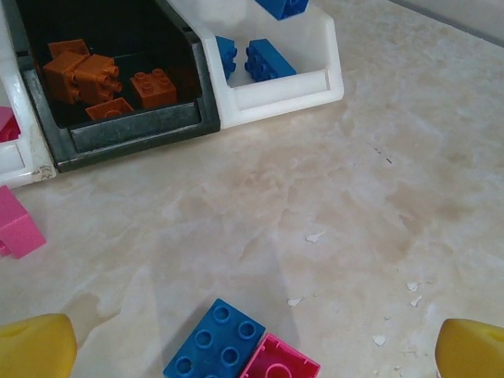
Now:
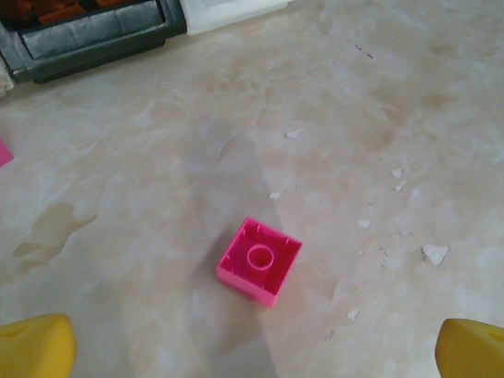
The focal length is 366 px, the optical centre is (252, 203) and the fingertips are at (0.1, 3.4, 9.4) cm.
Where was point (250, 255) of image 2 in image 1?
[268, 375]
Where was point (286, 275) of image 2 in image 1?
out of view
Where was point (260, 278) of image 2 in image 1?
out of view
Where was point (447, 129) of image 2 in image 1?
[462, 242]
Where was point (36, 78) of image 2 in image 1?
[77, 167]
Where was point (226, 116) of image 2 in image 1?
[250, 214]
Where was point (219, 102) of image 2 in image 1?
[244, 198]
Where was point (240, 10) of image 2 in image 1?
[270, 111]
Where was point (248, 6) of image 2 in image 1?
[278, 108]
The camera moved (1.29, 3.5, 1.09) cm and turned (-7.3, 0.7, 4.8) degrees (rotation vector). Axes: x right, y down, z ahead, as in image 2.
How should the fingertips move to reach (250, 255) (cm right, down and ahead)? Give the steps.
In image 1: (268, 375)
Lens distortion: small
Without the rotation = (268, 375) rotated by (7.3, -0.7, -4.8) degrees = (275, 319)
Shift in y = 319 − 255 = 64 px
Pixels from centre = 319 − 203 = 116 px
Depth = (focal length × move down − pixels from centre × move ahead) ÷ shift = (366 × 3.5 − 116 × 1.09) ÷ 64 = (1281 − 126.44) ÷ 64 = 1154.56 ÷ 64 = 18.0 cm
Right of the camera = (x − centre x) × depth ÷ focal length = (250 − 252) × 18.0 ÷ 366 = -0.1 cm
Down from the camera = (y − centre y) × depth ÷ focal length = (255 − 203) × 18.0 ÷ 366 = 2.6 cm
Offset = (right, down, depth) − fingertips = (-0.1, 2.6, 18.0) − (0.1, 3.4, 9.4) = (-0.2, -0.8, 8.6) cm
Between the fingers? no
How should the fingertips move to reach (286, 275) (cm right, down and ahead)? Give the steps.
In image 1: out of view, so can't triangulate
Depth ≈ 16.9 cm
Right of the camera = (x − centre x) × depth ÷ focal length = (286 − 252) × 16.9 ÷ 366 = 1.6 cm
Down from the camera = (y − centre y) × depth ÷ focal length = (275 − 203) × 16.9 ÷ 366 = 3.3 cm
Offset = (right, down, depth) − fingertips = (1.6, 3.3, 16.9) − (0.1, 3.4, 9.4) = (1.5, -0.1, 7.5) cm
Between the fingers? no
